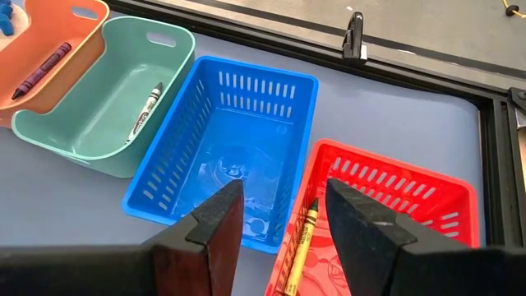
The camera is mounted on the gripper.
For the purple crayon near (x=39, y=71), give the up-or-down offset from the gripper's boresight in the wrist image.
3.2 cm up.
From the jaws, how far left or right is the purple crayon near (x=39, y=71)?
25.6 cm left.
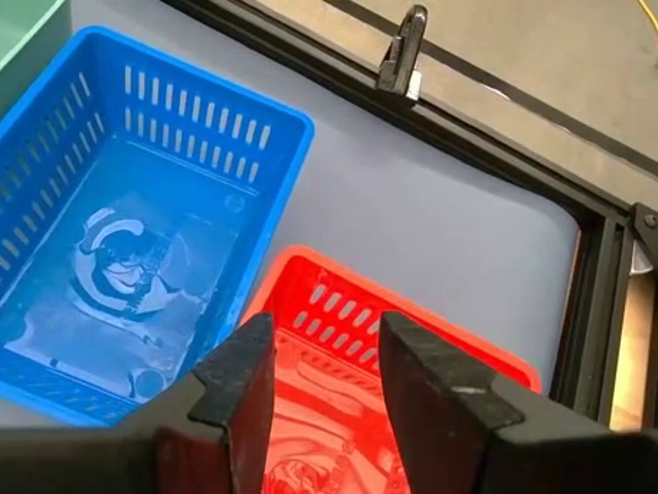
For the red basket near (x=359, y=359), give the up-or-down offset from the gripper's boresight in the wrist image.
6.5 cm down.
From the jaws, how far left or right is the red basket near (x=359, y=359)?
2.4 cm right.
